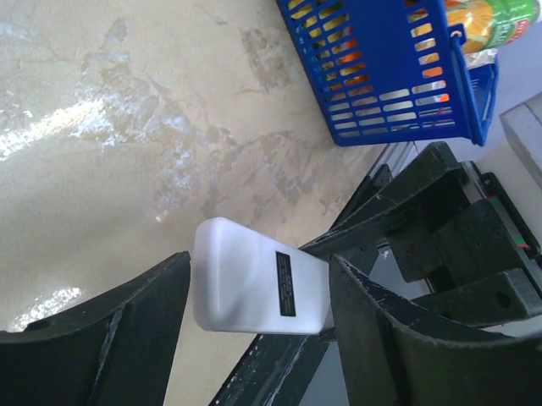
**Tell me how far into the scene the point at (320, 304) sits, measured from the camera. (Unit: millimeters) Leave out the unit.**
221

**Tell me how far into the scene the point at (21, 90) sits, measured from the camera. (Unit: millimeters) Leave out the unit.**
227

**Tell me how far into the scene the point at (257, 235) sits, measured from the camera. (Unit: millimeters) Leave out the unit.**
181

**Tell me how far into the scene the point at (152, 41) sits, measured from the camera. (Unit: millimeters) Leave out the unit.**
306

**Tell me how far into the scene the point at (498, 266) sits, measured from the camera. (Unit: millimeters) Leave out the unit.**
172

